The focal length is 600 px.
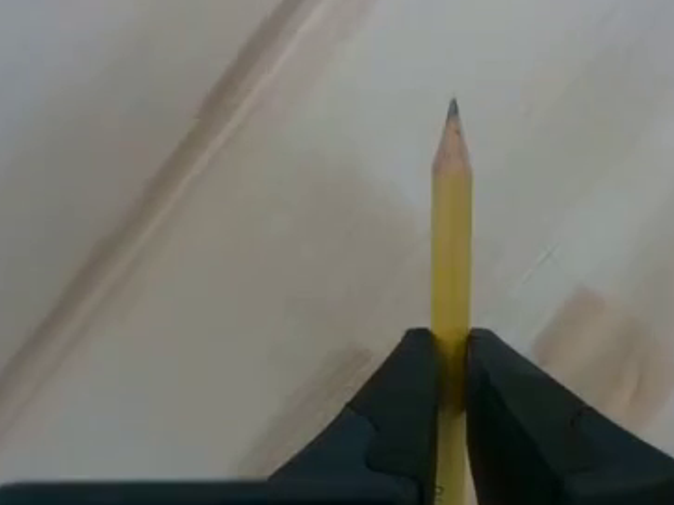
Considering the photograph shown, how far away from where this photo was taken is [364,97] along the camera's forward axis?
5.79 inches

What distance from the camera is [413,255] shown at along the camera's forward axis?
152 millimetres

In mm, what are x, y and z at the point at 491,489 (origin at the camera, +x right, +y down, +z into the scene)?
(21, 31, 78)

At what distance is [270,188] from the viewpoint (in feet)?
0.48

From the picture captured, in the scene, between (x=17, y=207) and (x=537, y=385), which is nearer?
(x=537, y=385)

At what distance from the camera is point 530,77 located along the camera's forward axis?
151 millimetres

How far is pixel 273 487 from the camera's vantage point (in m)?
0.04

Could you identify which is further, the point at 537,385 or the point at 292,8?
the point at 292,8

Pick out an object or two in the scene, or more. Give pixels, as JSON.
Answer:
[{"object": "yellow pencil", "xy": [453, 255]}]

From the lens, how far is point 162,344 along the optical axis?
0.15 meters

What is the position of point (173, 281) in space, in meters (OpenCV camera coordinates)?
(-0.038, 0.007, 0.146)

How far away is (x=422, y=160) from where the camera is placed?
15.0cm

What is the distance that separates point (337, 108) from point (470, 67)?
0.04 metres

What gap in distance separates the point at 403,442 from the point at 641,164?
127 millimetres

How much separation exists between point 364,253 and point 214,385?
1.92 inches

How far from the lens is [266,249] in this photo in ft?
0.48

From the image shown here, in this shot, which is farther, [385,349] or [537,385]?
[385,349]

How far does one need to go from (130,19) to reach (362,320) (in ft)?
0.29
